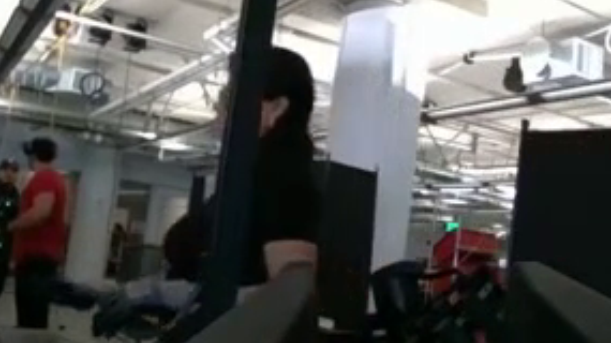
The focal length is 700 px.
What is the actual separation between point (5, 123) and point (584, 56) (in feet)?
14.227

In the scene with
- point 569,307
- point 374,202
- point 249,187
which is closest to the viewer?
point 569,307

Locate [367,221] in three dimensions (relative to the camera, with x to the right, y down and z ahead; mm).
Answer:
(421, 335, 4615)

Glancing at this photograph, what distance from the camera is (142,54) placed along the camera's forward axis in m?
5.665

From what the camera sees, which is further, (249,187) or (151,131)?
(151,131)

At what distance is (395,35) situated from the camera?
488.3 cm

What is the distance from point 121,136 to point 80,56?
70.2cm

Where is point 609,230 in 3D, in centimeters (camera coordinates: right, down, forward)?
(110.8, 21.5, 245.2)

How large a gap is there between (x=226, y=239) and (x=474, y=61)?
4.959 metres

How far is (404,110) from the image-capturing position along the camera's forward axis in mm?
4854

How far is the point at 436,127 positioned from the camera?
18.385 feet

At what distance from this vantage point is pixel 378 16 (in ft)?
16.203

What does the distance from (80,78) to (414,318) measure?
5.127 m

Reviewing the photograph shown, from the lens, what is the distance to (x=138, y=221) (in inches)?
212.14

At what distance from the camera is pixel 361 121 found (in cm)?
485.5

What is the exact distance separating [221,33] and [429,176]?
201.8 centimetres

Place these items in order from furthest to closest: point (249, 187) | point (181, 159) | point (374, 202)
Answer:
1. point (181, 159)
2. point (374, 202)
3. point (249, 187)

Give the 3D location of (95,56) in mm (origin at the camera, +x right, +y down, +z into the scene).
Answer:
(-1646, -905, 5603)

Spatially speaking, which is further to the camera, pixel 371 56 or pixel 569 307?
pixel 371 56

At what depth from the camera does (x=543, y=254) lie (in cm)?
267.5

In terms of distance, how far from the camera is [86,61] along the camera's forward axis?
18.313ft

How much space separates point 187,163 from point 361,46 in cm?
170.1
